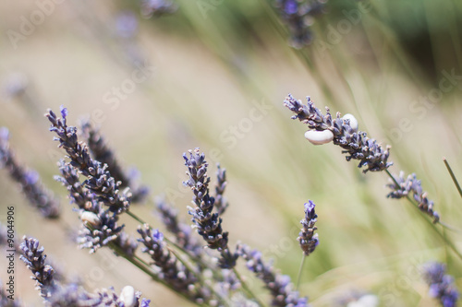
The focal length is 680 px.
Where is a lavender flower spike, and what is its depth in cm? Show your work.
Position in the image: (206, 208)
Edge pixels: (188, 151), (224, 267)
Span in the image = sqrt((224 - 188)**2 + (267 - 151)**2) = 121 px
True span ~ 5.3 cm
Distance from the camera = focal length * true span / span in the image = 680 * 5.3 / 121 = 29.8 cm
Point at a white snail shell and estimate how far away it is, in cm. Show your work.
Position in the image: (319, 136)
Edge pixels: (305, 136), (333, 136)
Span in the image = 333 - 305 = 28 px
True span ~ 1.1 cm
Distance from the camera = focal length * true span / span in the image = 680 * 1.1 / 28 = 26.7 cm
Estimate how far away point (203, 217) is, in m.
0.299
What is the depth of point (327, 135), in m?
0.275
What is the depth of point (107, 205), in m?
0.315
